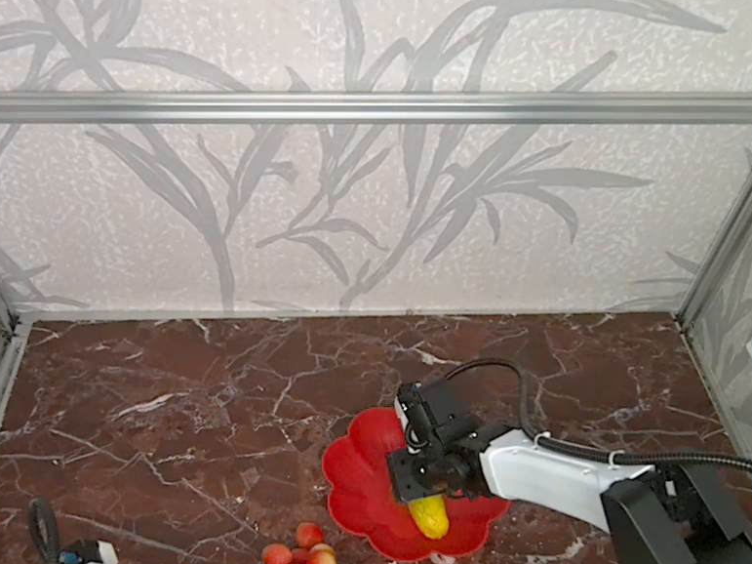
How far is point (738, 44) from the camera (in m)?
0.926
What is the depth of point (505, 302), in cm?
126.7
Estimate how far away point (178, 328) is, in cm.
123.5
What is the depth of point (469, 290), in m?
1.250
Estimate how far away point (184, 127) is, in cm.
100.8
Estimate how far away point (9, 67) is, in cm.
93.5
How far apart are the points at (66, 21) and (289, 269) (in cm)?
48.7
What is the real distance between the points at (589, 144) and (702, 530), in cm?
66.9
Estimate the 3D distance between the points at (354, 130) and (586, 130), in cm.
33.1
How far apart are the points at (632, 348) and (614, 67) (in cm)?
45.6
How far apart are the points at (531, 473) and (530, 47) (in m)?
0.584
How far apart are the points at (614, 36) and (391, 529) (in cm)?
70.4
